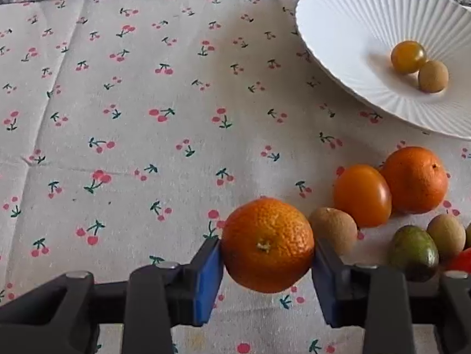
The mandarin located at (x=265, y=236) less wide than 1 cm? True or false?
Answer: False.
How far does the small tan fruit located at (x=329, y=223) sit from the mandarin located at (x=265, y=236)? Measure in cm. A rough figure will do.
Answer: 8
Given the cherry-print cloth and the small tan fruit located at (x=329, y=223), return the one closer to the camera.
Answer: small tan fruit
